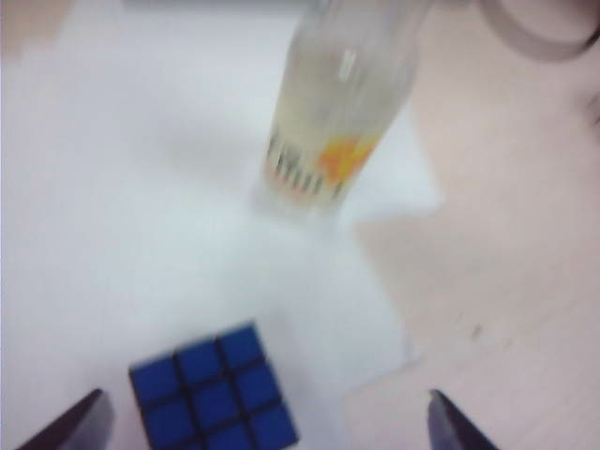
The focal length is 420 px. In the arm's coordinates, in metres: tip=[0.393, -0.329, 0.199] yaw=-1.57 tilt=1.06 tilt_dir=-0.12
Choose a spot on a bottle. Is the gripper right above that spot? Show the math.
Bottle: pixel (351, 65)
Where the gripper would land: (232, 437)
Gap right in the picture: about 0.029 m
Gap up in the picture: about 0.136 m
Picture right, in the arm's axes = (cos(yaw), sin(yaw)) = (cos(-1.57), sin(-1.57)) = (0.001, -1.000)
Picture up, in the arm's axes = (-sin(yaw), cos(yaw)) = (1.000, 0.001)
Move = gap right * picture right + gap up * picture up = 0.029 * (0.001, -1.000) + 0.136 * (1.000, 0.001) = (0.136, -0.029) m
Target = tip + move = (0.393, -0.329) + (0.136, -0.029) = (0.529, -0.358) m
Length of the move = sqrt(0.136^2 + (-0.029)^2) = 0.139 m
Lined up (within 0.02 m)? 0.139 >= 0.02, so no
